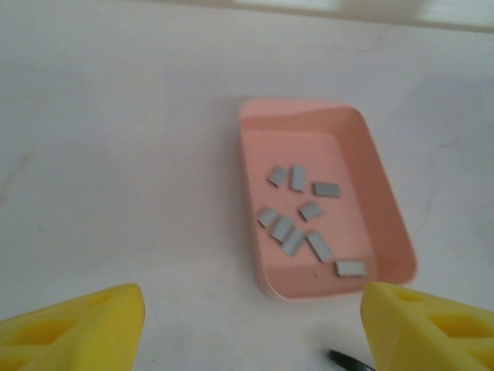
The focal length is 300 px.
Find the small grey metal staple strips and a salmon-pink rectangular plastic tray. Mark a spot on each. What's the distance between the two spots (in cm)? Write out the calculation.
Small grey metal staple strips: at (305, 210), depth ≈ 28.3 cm
Salmon-pink rectangular plastic tray: at (302, 108), depth ≈ 30.2 cm
Offset across the image ≈ 10.0 cm
Depth offset = 30.2 - 28.3 = 1.9 cm
Straight-line distance = sqrt(offset across the image^2 + depth offset^2) = sqrt(10.0^2 + 1.9^2) = 10.2 cm
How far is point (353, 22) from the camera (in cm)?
45.6
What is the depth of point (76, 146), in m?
0.268
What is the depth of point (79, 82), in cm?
29.9
